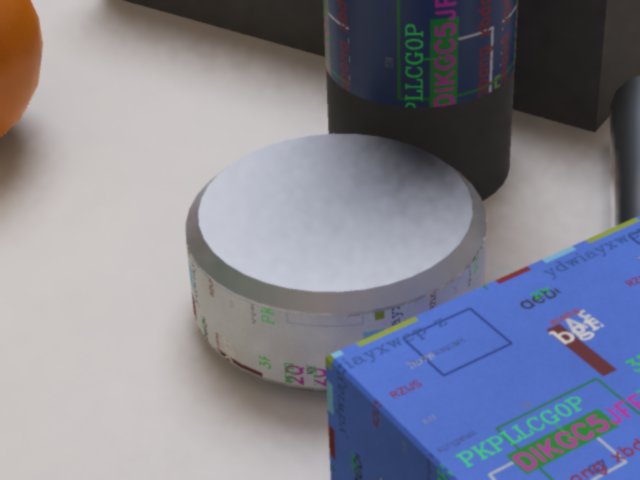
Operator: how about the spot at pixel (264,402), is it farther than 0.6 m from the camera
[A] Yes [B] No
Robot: [B]
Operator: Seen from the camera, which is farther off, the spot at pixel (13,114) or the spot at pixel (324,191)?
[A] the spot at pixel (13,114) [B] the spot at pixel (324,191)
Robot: [A]
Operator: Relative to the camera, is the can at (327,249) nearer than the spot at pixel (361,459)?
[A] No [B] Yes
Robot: [A]
